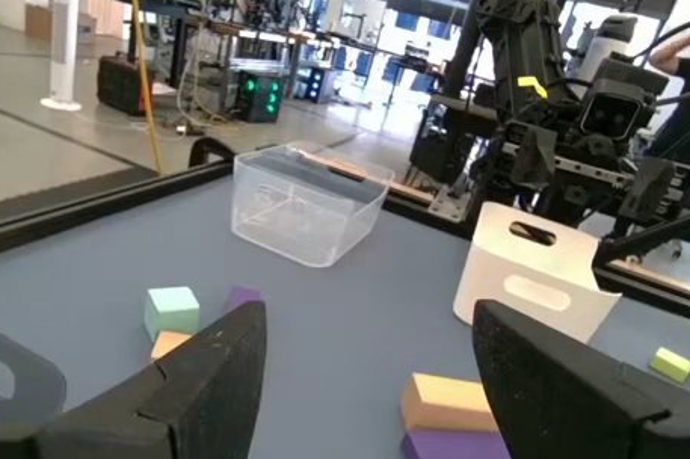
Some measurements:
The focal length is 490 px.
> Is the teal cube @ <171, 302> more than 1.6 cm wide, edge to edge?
Yes
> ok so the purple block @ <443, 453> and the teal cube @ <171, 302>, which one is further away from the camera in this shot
My answer is the teal cube.
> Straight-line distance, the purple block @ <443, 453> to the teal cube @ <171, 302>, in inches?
Close to 8.1 in.
